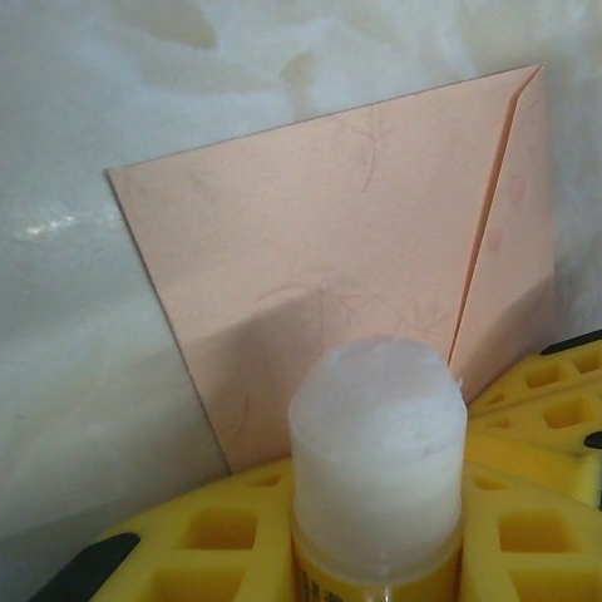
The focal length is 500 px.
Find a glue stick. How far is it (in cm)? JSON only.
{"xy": [376, 410], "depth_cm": 5.7}
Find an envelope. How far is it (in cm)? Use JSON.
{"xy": [394, 218], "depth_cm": 10.2}
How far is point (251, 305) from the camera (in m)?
0.08
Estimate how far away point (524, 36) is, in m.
0.13
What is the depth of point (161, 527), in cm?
6.6
